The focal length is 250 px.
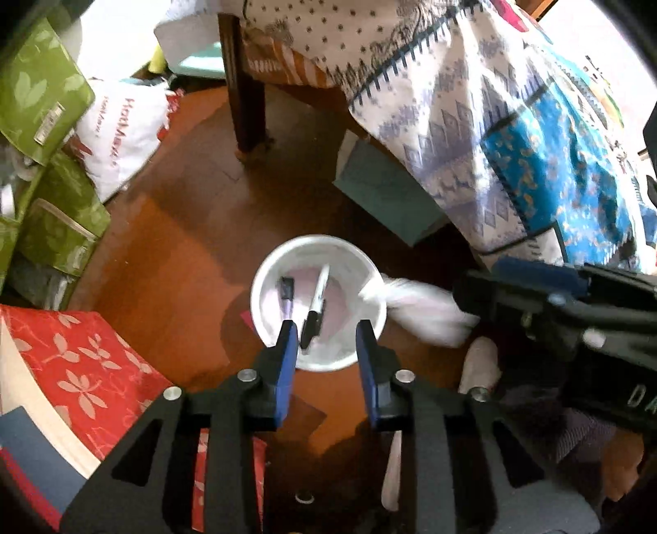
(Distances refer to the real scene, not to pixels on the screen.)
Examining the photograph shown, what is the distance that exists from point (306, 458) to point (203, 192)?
65.6 centimetres

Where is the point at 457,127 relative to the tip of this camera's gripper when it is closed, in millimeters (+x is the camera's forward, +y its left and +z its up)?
(47, -114, 156)

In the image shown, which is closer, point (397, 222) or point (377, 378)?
point (377, 378)

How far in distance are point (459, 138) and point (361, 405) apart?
0.531 meters

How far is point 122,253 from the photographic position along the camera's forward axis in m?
0.448

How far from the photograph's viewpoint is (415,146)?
20.1cm

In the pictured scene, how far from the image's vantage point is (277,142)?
22.29 inches

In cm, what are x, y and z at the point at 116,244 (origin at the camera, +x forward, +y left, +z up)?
(44.7, 51.2, 5.0)

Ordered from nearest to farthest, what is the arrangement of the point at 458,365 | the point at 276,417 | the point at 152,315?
the point at 276,417, the point at 152,315, the point at 458,365

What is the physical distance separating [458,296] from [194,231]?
53.6 cm

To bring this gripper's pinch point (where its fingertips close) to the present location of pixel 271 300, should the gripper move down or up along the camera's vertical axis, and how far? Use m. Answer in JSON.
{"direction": "down", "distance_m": 0.033}

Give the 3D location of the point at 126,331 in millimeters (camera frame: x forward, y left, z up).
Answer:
(423, 460, -151)

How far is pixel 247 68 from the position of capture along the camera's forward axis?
25.6cm

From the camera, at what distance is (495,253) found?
24.4cm

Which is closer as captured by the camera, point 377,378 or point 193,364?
point 377,378

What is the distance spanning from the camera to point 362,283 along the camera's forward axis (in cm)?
38.7

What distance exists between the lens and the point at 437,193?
240mm

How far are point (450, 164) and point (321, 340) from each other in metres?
0.381

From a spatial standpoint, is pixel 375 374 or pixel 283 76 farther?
pixel 283 76

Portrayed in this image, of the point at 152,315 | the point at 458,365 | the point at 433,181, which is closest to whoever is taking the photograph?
the point at 433,181

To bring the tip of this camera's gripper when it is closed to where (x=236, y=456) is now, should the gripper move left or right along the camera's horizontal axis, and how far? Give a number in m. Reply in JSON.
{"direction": "left", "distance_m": 0.022}

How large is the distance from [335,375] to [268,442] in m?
0.222

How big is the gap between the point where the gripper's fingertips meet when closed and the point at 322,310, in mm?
358

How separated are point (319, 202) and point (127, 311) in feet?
1.699

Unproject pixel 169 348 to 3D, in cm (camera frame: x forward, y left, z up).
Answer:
(44.2, 34.0, -17.7)

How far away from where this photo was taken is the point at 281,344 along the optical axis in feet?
0.333

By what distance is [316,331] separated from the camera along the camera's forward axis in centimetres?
47.0
